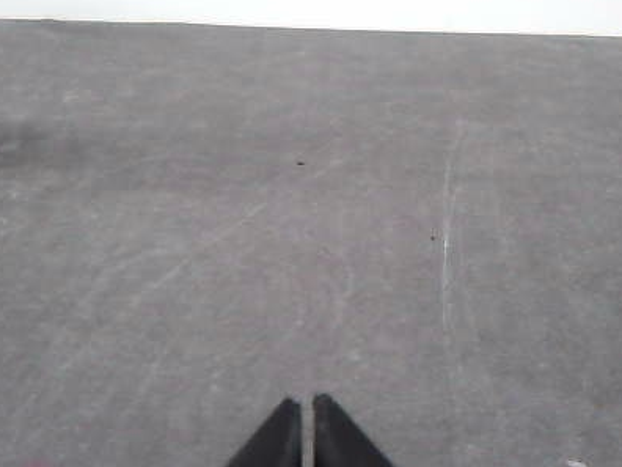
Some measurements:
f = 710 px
Operator: i need the depth for the surface at <49, 38>
In inches, please. Round it.
Robot: Approximately 25 inches.
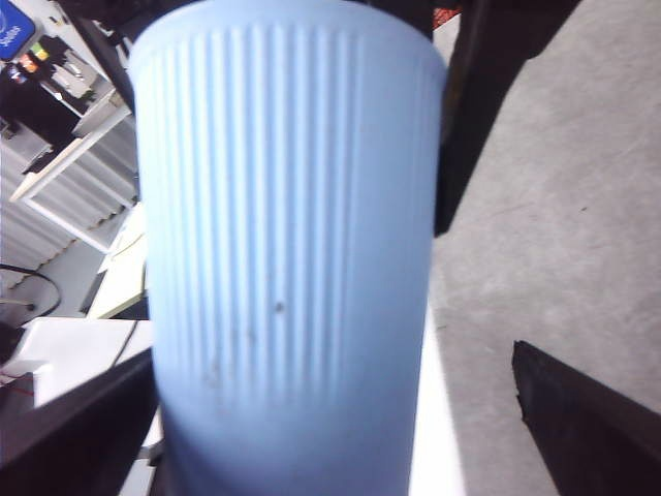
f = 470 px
Operator: i need the depth for the surface at <363, 361>
In inches, please. Round it.
Robot: Approximately 3 inches.
